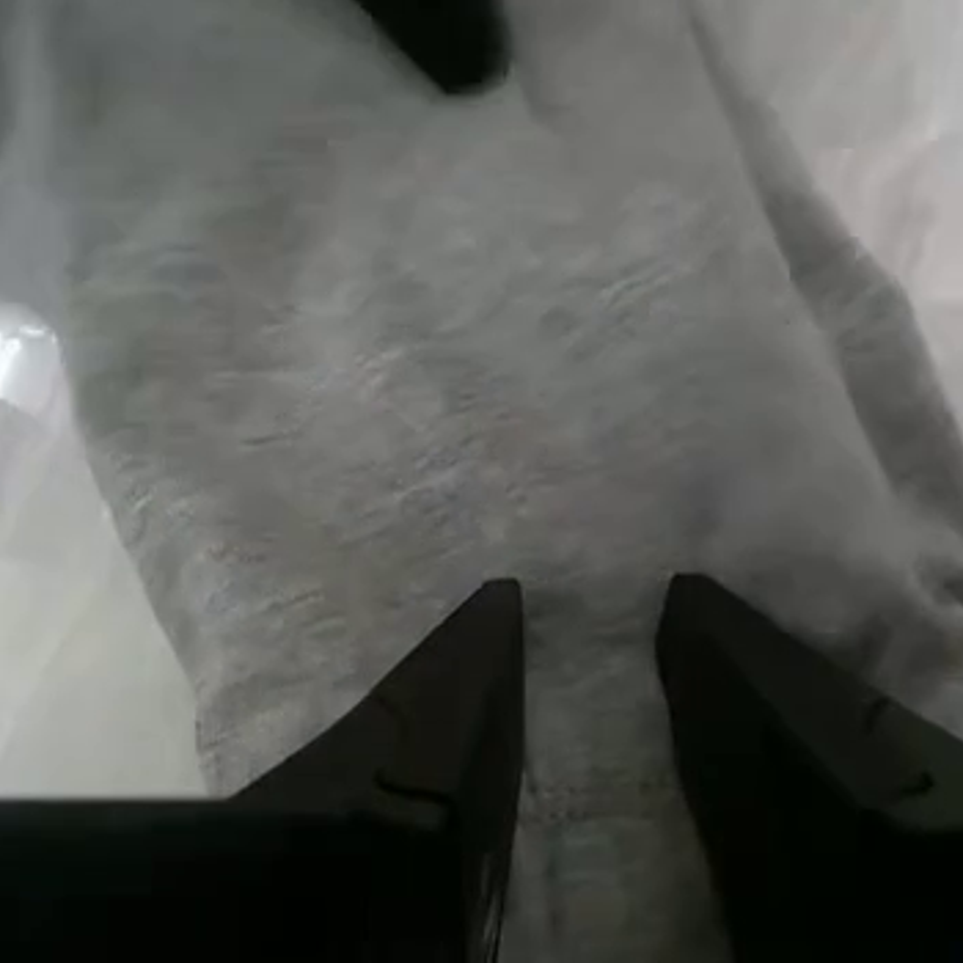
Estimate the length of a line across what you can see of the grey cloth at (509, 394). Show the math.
Real size ≈ 10.1 cm
Edge pixels: (164, 626), (811, 192)
Size in the image = sqrt((811 - 164)^2 + (626 - 192)^2) = 779 px
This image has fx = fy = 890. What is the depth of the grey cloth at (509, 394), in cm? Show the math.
Depth = focal length * real size / size in the image = 890 * 10.1 / 779 = 11.5 cm
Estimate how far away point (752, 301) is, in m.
0.109
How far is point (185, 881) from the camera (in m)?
0.036
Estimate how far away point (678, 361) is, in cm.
11.0
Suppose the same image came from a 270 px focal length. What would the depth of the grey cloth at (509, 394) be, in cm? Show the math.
Depth = focal length * real size / size in the image = 270 * 10.1 / 779 = 3.5 cm
